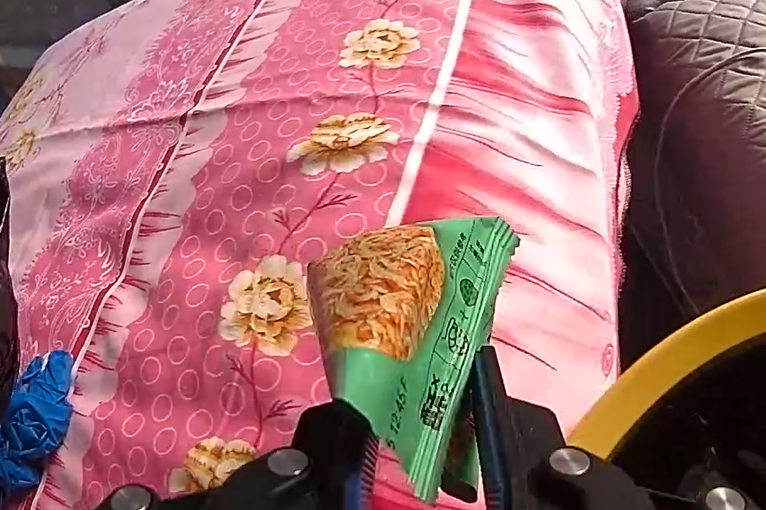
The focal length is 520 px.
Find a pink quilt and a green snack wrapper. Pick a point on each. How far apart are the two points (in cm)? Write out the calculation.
Pink quilt: pixel (408, 64), depth: about 28.4 cm
Green snack wrapper: pixel (403, 301), depth: about 10.3 cm
Offset in the image plane: about 10.8 cm
Depth offset = 28.4 - 10.3 = 18.1 cm
Straight-line distance = sqrt(offset in the image plane^2 + depth offset^2) = sqrt(10.8^2 + 18.1^2) = 21.1 cm
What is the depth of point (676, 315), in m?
0.463
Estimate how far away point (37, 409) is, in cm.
20.5
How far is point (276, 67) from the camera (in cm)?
32.2
